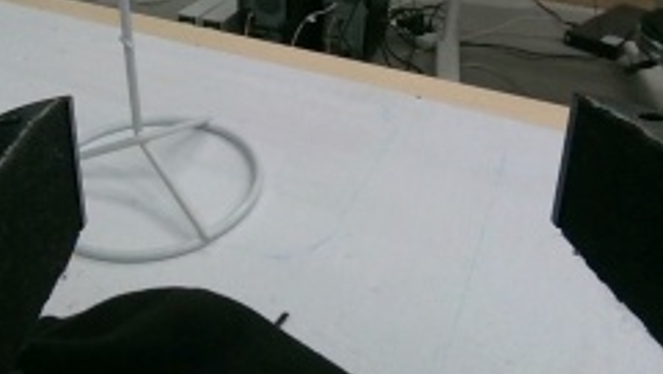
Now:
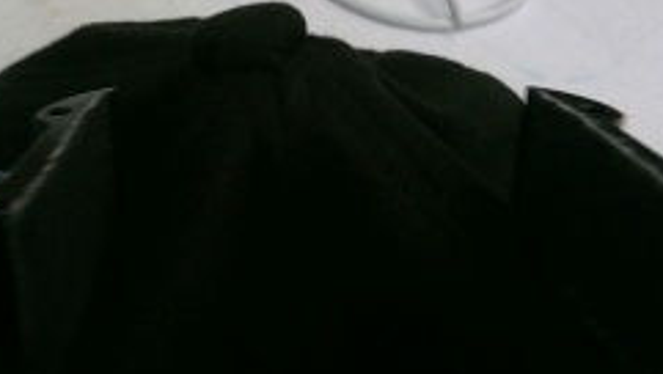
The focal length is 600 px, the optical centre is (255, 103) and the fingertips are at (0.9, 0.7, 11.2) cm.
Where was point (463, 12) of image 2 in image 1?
[207, 227]
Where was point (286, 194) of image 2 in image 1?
out of view
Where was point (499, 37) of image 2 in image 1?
[245, 235]
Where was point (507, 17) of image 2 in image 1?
[248, 215]
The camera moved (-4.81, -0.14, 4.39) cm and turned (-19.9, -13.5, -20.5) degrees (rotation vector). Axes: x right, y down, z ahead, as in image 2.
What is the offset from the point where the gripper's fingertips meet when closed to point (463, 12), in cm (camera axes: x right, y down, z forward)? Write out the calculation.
In image 1: (207, 227)
Lens distortion: small
Corrected for the turn = (207, 227) rotated by (19.9, 13.5, 20.5) degrees = (344, 21)
Disparity in x = 344 - 463 = -119 px
Pixels from centre = 344 - 255 = 89 px
Depth = (focal length * move right - pixels from centre * move ahead) / disparity = (600 * (-4.81) - 89 * 4.39) / (-119) = (-2886 - 390.71) / (-119) = -3276.71 / (-119) = 27.5 cm
Right of the camera = (x - centre x) * depth / focal length = (463 - 255) * 27.5 / 600 = 9.5 cm
Down from the camera = (y - centre y) * depth / focal length = (12 - 103) * 27.5 / 600 = -4.2 cm
Offset = (right, down, depth) - fingertips = (9.5, -4.2, 27.5) - (0.9, 0.7, 11.2) = (8.6, -4.9, 16.3) cm
Would the fingertips close on that exact spot? no
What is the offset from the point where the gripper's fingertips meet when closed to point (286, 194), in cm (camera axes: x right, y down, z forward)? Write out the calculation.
In image 1: out of view, so can't triangulate
Estimated depth ≈ 12.6 cm
Right of the camera = (x - centre x) * depth / focal length = (286 - 255) * 12.6 / 600 = 0.7 cm
Down from the camera = (y - centre y) * depth / focal length = (194 - 103) * 12.6 / 600 = 1.9 cm
Offset = (right, down, depth) - fingertips = (0.7, 1.9, 12.6) - (0.9, 0.7, 11.2) = (-0.2, 1.2, 1.4) cm
Would the fingertips close on that exact spot? maybe
